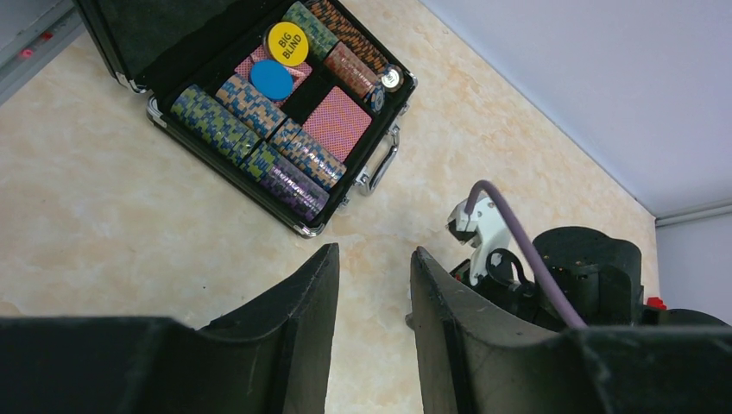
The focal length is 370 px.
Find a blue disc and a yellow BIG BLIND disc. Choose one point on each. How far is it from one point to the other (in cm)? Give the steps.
Blue disc: at (270, 78), depth: about 43.0 cm
Yellow BIG BLIND disc: at (286, 38), depth: about 44.2 cm
Difference across the image: about 5.4 cm
Depth difference = 44.2 - 43.0 = 1.2 cm
Total distance = sqrt(difference across the image^2 + depth difference^2) = sqrt(5.4^2 + 1.2^2) = 5.5 cm
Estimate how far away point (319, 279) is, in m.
0.104
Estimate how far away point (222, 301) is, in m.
0.362
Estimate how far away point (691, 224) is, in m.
0.925
